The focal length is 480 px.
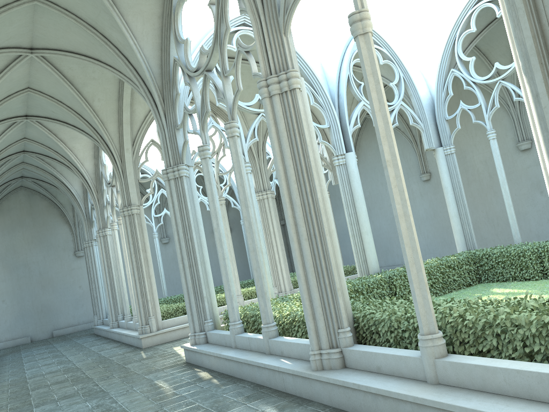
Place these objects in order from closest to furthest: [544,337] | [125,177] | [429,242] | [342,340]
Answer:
[544,337] → [342,340] → [125,177] → [429,242]

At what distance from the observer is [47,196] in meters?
24.6

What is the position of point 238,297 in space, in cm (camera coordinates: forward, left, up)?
(1529, 116, -294)

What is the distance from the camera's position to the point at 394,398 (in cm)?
450

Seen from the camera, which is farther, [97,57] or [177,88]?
[97,57]

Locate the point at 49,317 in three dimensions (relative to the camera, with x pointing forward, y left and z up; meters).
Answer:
(23.88, 11.30, -5.59)

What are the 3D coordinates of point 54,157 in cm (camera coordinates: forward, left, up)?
(1852, 855, 189)

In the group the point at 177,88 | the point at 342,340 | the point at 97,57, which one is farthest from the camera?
the point at 97,57

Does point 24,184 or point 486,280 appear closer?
point 486,280

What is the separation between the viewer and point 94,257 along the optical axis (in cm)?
2084

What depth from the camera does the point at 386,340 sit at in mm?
5707

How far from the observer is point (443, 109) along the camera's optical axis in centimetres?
1430

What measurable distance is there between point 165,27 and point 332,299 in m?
6.86

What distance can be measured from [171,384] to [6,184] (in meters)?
17.6

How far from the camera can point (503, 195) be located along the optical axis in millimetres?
12876

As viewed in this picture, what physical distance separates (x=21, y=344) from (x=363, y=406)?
74.7 ft

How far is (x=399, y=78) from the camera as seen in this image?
14.1 m

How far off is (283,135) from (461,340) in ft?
10.2

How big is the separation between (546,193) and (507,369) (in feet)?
47.6

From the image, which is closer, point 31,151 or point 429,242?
point 31,151

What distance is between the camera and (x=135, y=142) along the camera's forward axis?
46.8 feet

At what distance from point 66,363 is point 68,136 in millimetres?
7832

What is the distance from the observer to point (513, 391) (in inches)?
147
